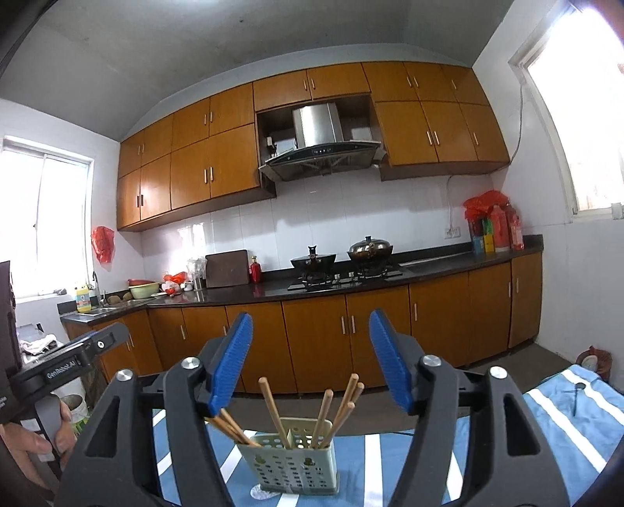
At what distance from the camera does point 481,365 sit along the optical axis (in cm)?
122.7

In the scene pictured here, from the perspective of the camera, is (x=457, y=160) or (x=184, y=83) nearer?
(x=457, y=160)

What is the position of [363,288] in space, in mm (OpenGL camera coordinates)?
(286, -191, -1301)

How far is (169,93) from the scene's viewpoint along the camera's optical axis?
159.8cm

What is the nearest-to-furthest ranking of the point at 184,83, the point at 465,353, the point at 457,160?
the point at 465,353 < the point at 457,160 < the point at 184,83

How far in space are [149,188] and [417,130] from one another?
7.214 feet

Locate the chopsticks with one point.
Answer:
[275, 413]

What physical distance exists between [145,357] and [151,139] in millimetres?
1874

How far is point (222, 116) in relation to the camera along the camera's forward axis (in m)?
1.590

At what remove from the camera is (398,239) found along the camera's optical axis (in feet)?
5.945

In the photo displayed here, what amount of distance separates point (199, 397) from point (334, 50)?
7.488ft

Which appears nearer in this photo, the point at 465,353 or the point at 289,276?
the point at 465,353

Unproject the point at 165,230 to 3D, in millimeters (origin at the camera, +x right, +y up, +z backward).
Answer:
(-1472, 232, -2093)

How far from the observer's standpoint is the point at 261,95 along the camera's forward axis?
5.092ft

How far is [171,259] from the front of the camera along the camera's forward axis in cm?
208.4

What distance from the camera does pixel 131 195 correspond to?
1730 millimetres

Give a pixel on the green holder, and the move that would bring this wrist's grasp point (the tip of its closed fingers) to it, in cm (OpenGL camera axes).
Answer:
(291, 454), offset (-2.7, -21.6, -9.3)

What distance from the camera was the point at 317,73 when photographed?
4.903 feet

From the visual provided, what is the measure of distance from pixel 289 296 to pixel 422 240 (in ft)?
3.802
